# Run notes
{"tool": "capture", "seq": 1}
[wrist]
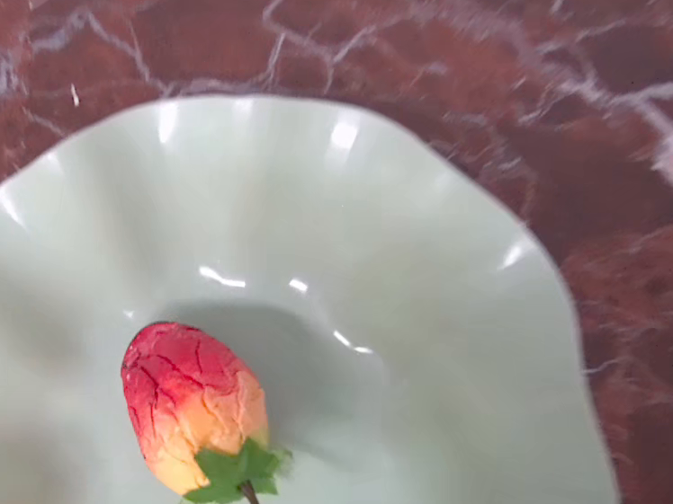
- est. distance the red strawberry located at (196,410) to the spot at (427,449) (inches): 3.2
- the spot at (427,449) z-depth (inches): 8.8
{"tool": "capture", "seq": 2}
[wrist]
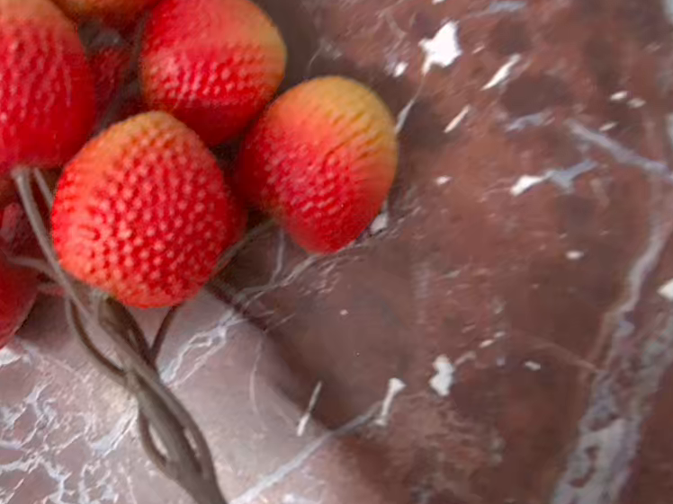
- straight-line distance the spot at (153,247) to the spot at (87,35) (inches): 2.1
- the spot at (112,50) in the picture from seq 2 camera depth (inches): 5.5
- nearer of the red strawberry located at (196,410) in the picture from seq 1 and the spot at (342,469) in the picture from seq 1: red strawberry located at (196,410) in the picture from seq 1
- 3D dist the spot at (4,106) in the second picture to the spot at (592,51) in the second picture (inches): 5.5
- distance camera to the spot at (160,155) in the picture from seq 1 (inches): 9.0
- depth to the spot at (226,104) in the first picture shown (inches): 8.9
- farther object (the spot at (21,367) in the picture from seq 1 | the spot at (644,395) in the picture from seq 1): spot at (644,395) in the picture from seq 1
